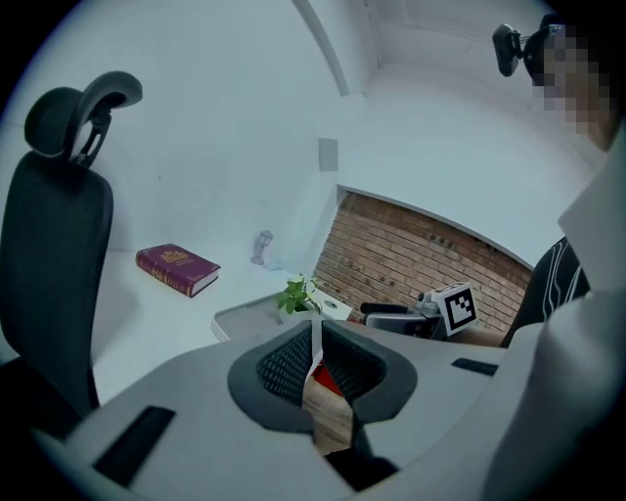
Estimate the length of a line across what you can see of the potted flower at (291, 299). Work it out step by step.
Physical size ≈ 8.4 cm
Opposite edges: (277, 302), (312, 295)
Size in pixels = √((312 − 277)² + (302 − 295)²) = 36 px
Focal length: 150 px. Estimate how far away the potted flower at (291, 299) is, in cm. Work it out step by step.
Distance = focal length × physical size ÷ size in pixels = 150 × 8.4 ÷ 36 = 35.0 cm
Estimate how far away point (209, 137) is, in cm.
37.7
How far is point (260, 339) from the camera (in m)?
0.071
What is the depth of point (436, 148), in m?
0.694
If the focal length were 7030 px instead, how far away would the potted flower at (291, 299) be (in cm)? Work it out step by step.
Distance = focal length × physical size ÷ size in pixels = 7030 × 8.4 ÷ 36 = 1640.3 cm
